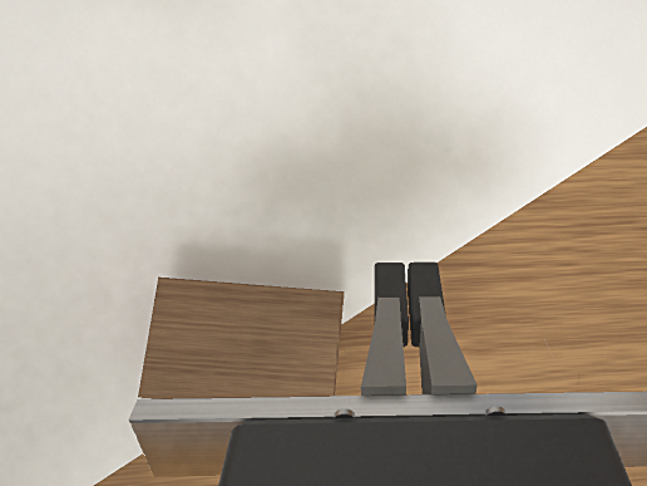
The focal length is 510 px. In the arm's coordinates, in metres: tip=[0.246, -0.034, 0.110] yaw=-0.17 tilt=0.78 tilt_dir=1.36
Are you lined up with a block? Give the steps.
Block: pixel (241, 340)
Going straight down, the gripper lands at: (390, 280)
Offset right in the picture ≈ -0.063 m
Offset up in the picture ≈ -0.024 m
Picture right, in the arm's axes = (cos(yaw), sin(yaw)) = (cos(-0.17), sin(-0.17)) = (0.986, -0.169)
Picture up, in the arm's axes = (-sin(yaw), cos(yaw)) = (0.169, 0.986)
Move = offset right × picture right + offset up × picture up = -0.063 × (0.986, -0.169) + (-0.024) × (0.169, 0.986) = (-0.066, -0.013) m
Target = tip + move = (0.246, -0.034) + (-0.066, -0.013) = (0.180, -0.047) m
Length of the move = √((-0.066)² + (-0.013)²) = 0.067 m
Lined up (within 0.02 m)? 0.067 ≥ 0.02, so no
